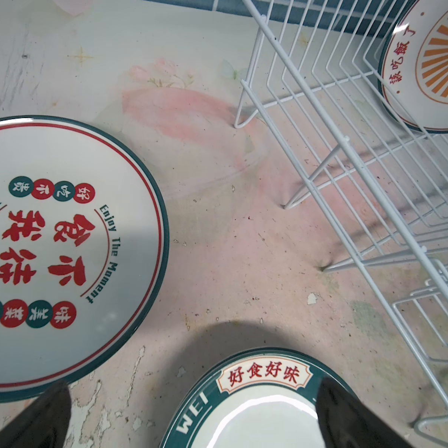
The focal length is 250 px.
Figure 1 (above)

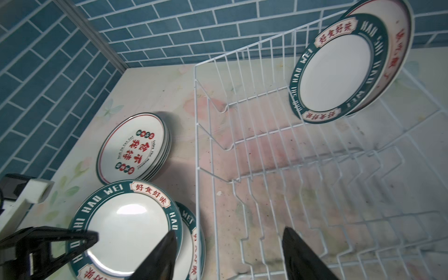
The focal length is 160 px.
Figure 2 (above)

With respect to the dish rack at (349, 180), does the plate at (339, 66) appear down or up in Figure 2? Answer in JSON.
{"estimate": "up"}
